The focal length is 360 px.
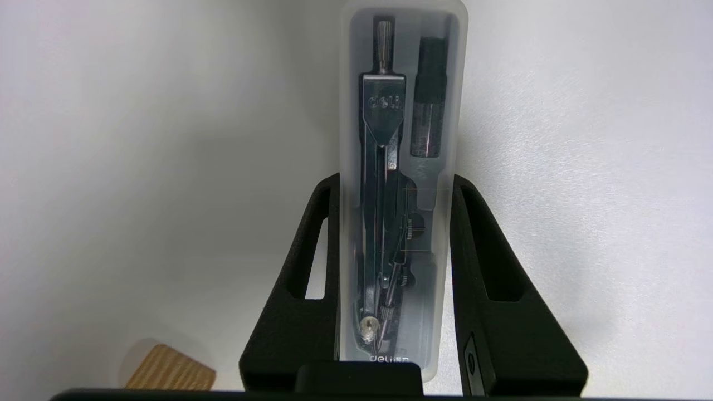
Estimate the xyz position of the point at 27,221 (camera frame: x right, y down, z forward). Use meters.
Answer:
(-0.136, 0.007, 0.147)

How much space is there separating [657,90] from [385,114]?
10.8 cm

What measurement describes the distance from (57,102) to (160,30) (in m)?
0.05

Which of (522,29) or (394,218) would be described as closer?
(522,29)

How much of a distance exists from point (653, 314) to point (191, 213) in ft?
0.68

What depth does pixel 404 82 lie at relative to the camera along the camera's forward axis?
0.496 feet

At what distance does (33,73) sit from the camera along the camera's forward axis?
5.32 inches

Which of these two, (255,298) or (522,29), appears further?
(255,298)

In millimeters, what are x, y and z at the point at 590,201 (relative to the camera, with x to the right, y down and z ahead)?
(97, -2, 151)

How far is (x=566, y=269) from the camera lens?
157 millimetres

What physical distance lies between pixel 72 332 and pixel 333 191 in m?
0.13

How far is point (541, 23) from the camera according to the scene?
0.447ft

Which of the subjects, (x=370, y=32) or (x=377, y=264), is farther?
(x=377, y=264)

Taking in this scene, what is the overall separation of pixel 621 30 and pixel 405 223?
0.11 meters

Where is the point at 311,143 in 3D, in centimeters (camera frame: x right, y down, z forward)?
(-1.9, -2.4, 14.4)

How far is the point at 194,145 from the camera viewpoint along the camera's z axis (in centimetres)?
14.3

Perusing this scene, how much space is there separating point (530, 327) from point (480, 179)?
0.06m

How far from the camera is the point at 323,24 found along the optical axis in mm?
135

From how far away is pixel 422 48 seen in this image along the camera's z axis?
0.490 ft

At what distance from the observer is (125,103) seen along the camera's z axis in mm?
139

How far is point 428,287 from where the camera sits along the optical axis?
17.5 cm
